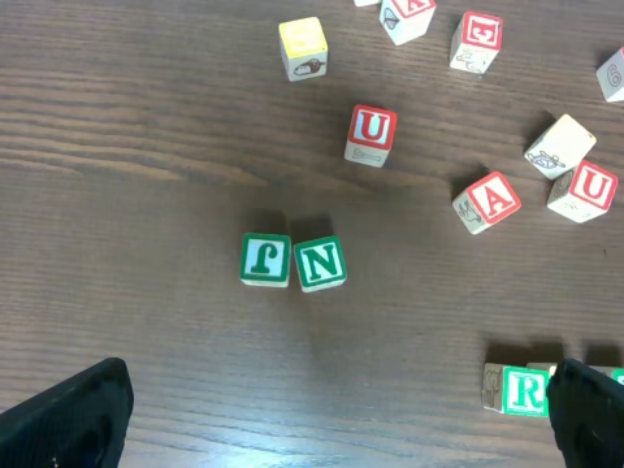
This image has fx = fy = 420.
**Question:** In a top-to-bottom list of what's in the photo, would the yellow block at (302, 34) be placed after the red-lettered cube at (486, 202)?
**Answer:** no

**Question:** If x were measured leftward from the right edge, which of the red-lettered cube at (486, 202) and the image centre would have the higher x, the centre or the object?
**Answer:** the centre

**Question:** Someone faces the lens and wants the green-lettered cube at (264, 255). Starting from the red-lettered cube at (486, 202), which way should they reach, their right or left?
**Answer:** right

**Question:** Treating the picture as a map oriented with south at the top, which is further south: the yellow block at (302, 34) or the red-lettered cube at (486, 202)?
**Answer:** the yellow block

